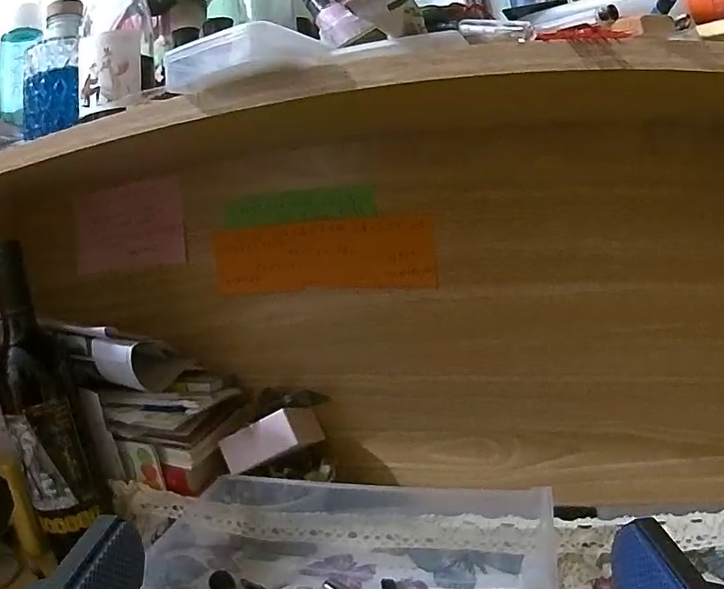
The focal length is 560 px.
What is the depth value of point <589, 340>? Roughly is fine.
approx. 45 centimetres

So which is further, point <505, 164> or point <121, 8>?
point <505, 164>

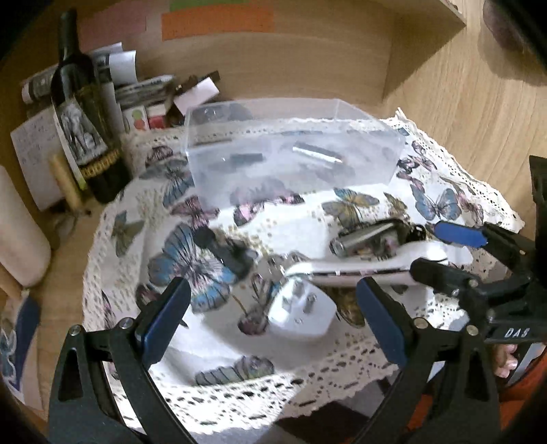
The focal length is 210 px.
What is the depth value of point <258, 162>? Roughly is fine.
approx. 19 centimetres

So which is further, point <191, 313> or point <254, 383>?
point <191, 313>

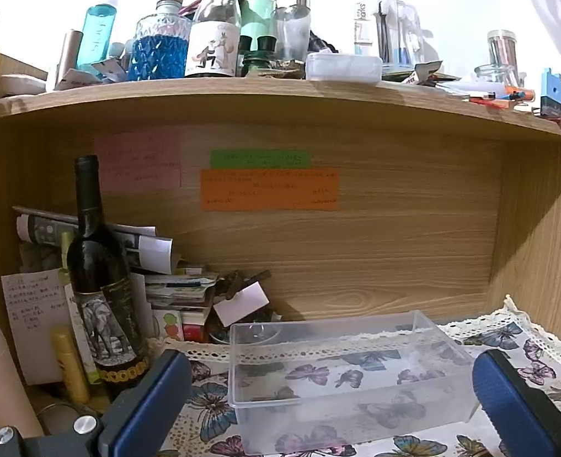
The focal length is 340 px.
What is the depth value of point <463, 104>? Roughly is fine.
approx. 29 centimetres

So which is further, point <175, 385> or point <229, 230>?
point <229, 230>

